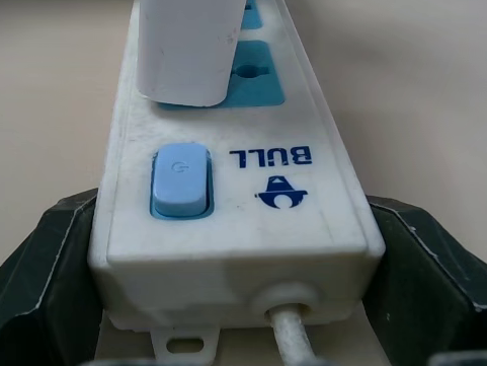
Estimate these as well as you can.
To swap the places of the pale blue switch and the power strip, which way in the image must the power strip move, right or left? left
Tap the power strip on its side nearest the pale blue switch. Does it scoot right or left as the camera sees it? right
